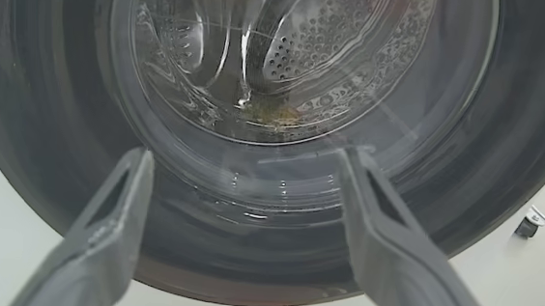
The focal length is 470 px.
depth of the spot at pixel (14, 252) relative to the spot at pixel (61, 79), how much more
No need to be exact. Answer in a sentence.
The depth offset of the spot at pixel (14, 252) relative to the spot at pixel (61, 79) is 9 centimetres.
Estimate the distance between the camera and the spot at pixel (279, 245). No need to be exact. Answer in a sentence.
The spot at pixel (279, 245) is at a depth of 44 centimetres.
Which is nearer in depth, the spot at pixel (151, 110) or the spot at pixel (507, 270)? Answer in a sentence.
In the depth comparison of the spot at pixel (151, 110) and the spot at pixel (507, 270), the closer one is the spot at pixel (151, 110).
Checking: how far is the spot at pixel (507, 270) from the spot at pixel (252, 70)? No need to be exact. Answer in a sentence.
A straight line from the spot at pixel (507, 270) to the spot at pixel (252, 70) would be 97 centimetres long.
